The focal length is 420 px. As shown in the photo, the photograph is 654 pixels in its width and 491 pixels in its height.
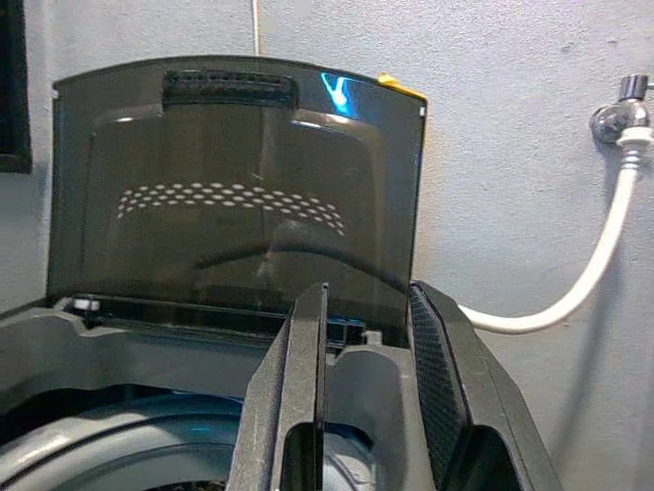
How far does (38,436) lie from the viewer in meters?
0.442

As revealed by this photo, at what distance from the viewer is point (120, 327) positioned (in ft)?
1.518

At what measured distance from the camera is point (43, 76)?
61.9 centimetres

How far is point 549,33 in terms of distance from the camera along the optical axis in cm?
53.8

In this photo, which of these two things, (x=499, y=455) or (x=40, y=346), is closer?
(x=499, y=455)

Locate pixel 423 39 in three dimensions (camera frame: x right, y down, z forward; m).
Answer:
(0.131, -0.274, 0.563)

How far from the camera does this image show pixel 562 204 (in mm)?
555

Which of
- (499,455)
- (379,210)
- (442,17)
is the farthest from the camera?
(442,17)

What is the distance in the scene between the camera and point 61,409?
483 mm

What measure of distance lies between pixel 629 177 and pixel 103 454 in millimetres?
685

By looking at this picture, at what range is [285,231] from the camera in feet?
1.478

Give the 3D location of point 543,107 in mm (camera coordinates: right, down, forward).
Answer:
(288, -177, 549)

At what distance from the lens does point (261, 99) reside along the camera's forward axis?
0.444 m

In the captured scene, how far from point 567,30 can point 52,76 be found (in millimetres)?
726

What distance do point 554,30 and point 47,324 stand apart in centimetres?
70.9

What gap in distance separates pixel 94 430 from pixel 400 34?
2.040 feet

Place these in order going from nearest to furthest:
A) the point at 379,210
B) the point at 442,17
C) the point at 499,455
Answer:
1. the point at 499,455
2. the point at 379,210
3. the point at 442,17

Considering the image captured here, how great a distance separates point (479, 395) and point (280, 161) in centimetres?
39.6

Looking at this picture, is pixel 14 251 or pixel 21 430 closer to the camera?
pixel 21 430

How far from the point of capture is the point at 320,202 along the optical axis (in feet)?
1.445

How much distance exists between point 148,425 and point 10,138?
462mm

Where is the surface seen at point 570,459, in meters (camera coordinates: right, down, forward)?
(0.348, 0.314, 0.590)

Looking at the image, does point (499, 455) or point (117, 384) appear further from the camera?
point (117, 384)
